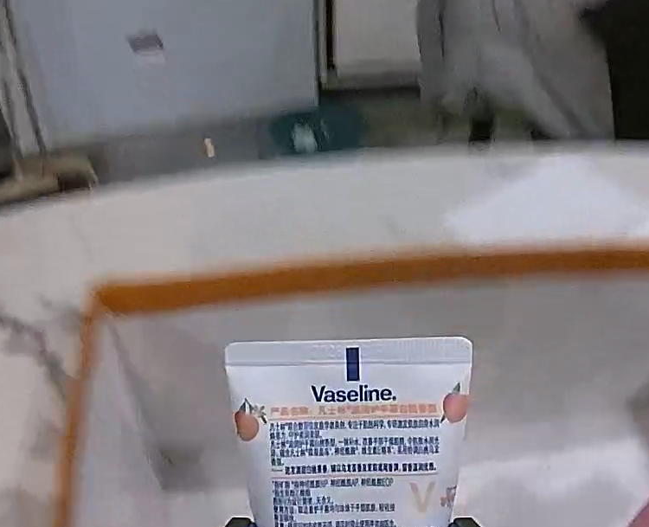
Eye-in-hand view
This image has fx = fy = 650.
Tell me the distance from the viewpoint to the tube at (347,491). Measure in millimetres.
The tube at (347,491) sits about 111 millimetres away.

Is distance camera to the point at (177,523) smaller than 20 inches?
Yep

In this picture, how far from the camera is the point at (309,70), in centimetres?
About 164.0 centimetres.

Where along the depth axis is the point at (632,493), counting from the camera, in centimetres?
It's 24.5 centimetres away.

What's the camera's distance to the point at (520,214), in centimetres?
Close to 39.7 centimetres.

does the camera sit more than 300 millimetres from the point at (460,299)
Nope

